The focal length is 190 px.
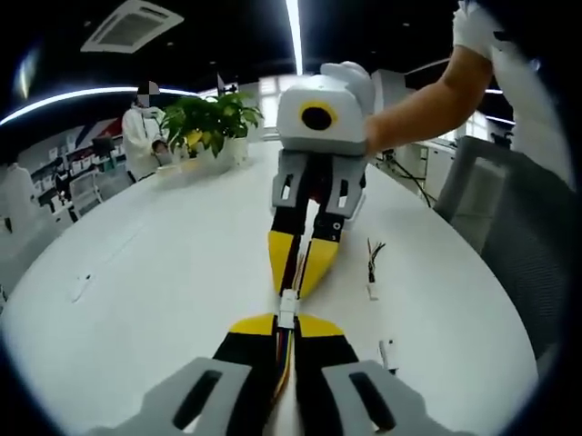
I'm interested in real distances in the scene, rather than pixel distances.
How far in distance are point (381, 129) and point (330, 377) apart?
0.278m

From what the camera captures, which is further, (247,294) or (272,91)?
(272,91)

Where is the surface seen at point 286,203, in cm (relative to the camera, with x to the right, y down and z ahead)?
(-0.2, -1.8, 15.8)

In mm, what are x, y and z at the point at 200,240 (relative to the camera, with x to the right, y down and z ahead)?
(-127, 21, 255)

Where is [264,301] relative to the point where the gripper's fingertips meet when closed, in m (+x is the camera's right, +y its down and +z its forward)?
(-0.019, 0.016, 0.035)

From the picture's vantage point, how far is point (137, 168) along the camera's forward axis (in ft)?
3.389

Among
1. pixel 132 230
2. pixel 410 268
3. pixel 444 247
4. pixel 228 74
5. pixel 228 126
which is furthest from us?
pixel 228 74

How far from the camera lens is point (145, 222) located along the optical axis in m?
0.332

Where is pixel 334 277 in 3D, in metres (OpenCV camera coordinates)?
(0.044, 0.051, 0.179)

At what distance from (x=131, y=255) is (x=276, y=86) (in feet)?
19.649

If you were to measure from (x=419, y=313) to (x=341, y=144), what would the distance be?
0.160m

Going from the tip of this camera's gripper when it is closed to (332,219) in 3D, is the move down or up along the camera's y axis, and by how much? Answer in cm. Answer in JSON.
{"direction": "up", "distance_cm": 5.5}

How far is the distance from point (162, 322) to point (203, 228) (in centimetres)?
17.7

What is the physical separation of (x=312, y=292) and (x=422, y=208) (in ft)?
0.929

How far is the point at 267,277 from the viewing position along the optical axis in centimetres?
18.6

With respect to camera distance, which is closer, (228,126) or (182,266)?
(182,266)

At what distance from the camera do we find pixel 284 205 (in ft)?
0.517

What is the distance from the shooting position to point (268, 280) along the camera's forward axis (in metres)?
0.183

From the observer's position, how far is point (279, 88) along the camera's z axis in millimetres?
4580

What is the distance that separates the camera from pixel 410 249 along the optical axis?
0.202 m

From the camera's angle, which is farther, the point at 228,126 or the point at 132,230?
the point at 228,126

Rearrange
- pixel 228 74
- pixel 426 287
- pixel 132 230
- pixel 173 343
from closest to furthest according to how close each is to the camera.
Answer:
pixel 173 343
pixel 426 287
pixel 132 230
pixel 228 74

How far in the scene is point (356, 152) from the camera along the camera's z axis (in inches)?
5.94

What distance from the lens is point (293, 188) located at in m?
0.162

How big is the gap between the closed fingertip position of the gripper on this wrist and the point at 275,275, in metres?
0.023

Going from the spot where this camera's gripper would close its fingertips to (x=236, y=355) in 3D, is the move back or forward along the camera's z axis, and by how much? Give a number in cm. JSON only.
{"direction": "back", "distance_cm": 6.4}

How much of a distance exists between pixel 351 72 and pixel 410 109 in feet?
0.529
